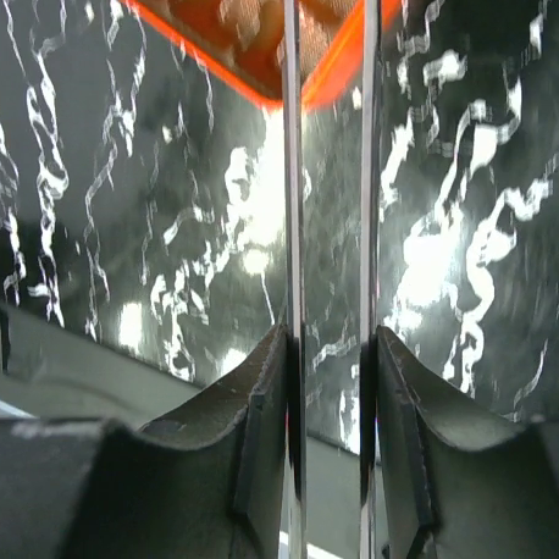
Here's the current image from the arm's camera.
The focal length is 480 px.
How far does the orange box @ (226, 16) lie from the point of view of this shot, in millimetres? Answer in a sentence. From the viewpoint of this photo, the orange box is 277 millimeters away.
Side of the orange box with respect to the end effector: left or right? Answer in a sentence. The orange box is positioned to the gripper's left.
